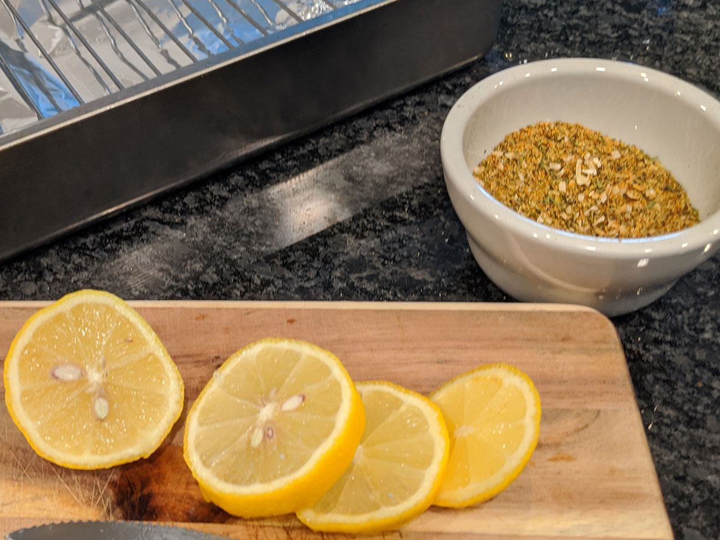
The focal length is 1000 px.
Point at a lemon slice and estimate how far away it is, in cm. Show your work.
Pixel: (92, 383)
Endpoints: (30, 317), (154, 449)
Span in the image = √((154 − 30)² + (449 − 317)²) = 181 px
Actual span ≈ 5.4 cm
Depth = focal length × actual span ÷ span in the image = 1000 × 5.4 ÷ 181 = 29.8 cm
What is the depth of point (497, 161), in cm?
34.7
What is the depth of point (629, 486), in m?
0.276
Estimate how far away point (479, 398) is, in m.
0.285
